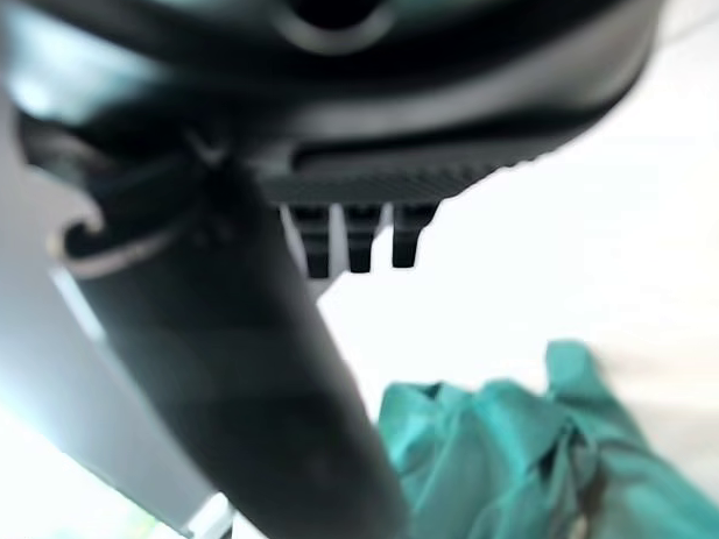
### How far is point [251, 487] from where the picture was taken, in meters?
It's about 0.059m away.

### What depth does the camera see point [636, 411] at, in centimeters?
Point [636, 411] sits about 23.1cm away.

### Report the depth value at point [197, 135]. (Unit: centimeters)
Depth: 5.4cm.

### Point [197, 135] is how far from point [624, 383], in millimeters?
It comes to 310mm.

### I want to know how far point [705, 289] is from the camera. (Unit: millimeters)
It's roughly 258mm from the lens.

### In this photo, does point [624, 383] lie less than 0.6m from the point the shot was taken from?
Yes.

